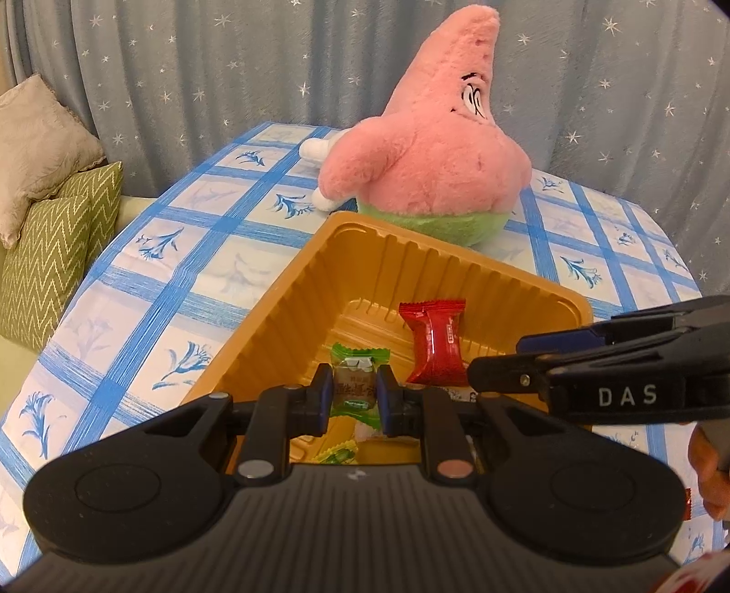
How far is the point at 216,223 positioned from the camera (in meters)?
0.353

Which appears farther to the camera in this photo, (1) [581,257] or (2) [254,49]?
(2) [254,49]

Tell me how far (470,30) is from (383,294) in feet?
0.810

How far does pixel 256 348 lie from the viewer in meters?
0.188

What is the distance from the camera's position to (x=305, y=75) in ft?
1.729

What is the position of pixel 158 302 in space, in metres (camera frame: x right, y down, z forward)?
(-0.181, 0.012, 0.274)

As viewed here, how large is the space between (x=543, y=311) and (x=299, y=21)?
0.585 metres

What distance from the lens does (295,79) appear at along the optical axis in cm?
54.0

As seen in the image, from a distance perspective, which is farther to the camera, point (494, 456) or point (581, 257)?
point (581, 257)

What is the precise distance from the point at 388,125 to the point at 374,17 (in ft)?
1.269

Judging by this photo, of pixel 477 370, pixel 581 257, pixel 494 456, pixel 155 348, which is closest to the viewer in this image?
pixel 494 456

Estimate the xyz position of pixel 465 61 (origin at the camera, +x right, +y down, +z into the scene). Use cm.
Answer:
(9.4, -19.6, 23.5)

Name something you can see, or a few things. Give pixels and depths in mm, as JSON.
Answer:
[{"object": "green-wrapped candy", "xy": [355, 388], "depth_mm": 144}]

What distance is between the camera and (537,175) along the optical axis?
0.503 metres

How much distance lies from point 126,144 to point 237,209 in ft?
2.294

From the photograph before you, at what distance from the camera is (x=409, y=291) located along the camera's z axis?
263 millimetres

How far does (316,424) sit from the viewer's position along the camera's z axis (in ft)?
0.319

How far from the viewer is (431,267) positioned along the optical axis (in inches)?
9.70
